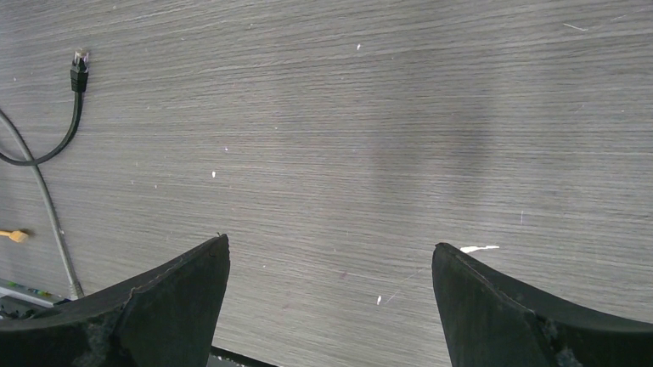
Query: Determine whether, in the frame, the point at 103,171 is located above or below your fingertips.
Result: above
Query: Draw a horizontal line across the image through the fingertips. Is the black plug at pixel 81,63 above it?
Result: yes
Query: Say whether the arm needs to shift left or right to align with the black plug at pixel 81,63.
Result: left
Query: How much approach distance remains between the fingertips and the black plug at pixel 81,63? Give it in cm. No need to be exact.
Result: 27
